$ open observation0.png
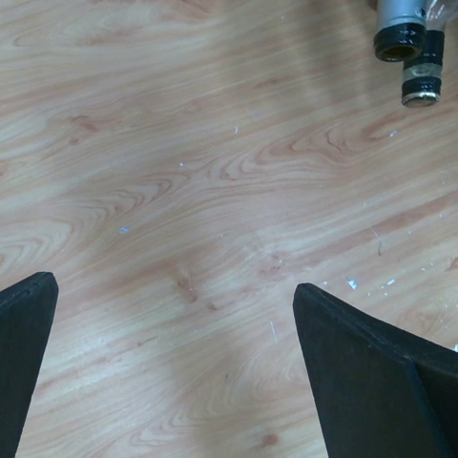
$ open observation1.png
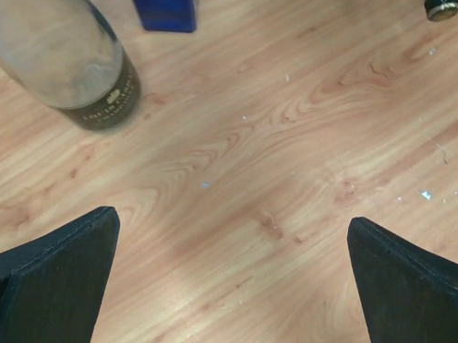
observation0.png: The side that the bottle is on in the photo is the right.
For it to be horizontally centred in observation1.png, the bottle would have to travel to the right.
